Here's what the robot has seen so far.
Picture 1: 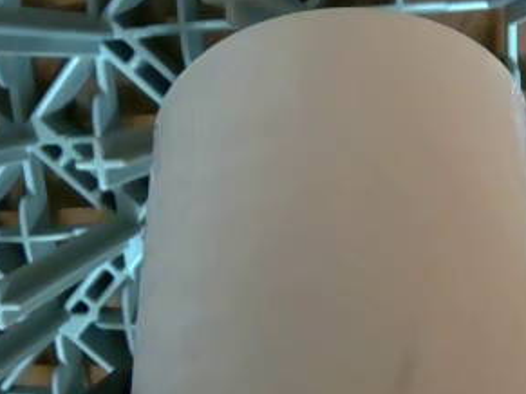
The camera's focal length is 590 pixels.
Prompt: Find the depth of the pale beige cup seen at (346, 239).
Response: around 7.2 centimeters

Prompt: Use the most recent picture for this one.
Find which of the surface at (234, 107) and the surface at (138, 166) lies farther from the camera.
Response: the surface at (138, 166)

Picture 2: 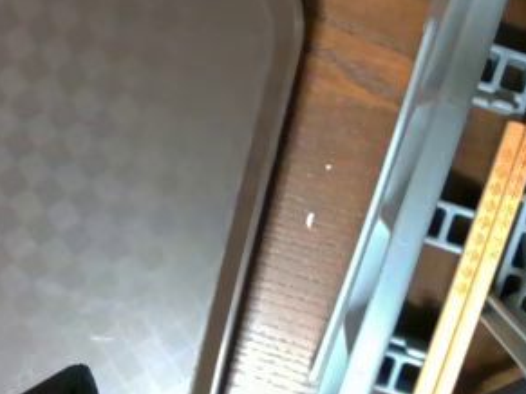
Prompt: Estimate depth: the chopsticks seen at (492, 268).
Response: around 22.7 centimeters

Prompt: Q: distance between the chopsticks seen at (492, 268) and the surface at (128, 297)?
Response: around 16.1 centimeters

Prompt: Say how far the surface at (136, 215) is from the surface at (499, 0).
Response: around 18.2 centimeters

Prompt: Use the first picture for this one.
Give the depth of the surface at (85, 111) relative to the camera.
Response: around 24.0 centimeters

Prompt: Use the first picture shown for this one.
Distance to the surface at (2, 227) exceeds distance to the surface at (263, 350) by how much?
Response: around 18.9 centimeters

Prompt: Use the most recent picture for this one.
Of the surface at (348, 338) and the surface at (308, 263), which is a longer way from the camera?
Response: the surface at (308, 263)

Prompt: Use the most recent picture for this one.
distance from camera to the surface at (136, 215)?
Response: around 27.3 centimeters

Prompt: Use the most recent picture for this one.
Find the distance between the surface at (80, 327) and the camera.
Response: around 28.1 centimeters

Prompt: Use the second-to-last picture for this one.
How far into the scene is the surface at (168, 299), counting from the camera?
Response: around 8.2 centimeters

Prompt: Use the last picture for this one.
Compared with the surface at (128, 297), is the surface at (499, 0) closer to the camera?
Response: yes

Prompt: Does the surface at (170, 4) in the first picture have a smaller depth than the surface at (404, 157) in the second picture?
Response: no

